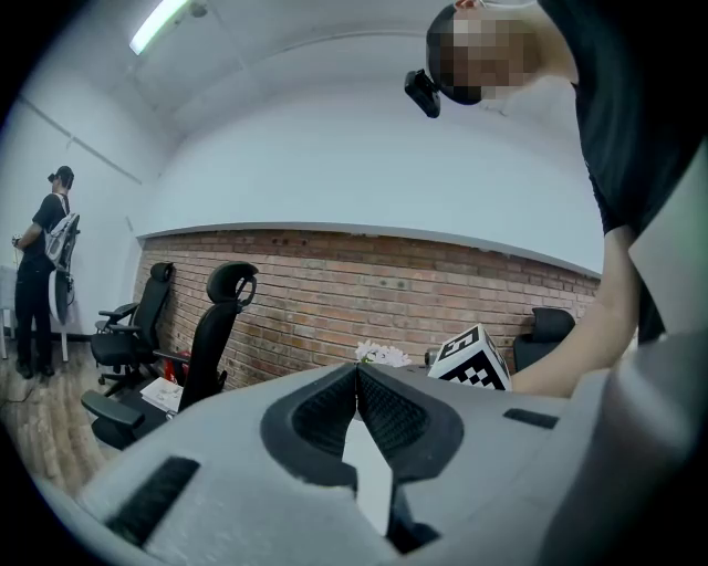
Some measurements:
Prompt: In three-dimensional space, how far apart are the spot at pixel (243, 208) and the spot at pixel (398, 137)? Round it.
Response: 102 centimeters

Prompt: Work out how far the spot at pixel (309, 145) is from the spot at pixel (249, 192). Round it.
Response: 48 centimeters

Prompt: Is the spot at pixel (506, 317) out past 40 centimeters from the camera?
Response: Yes

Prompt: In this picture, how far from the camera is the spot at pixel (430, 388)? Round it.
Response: 7 centimeters

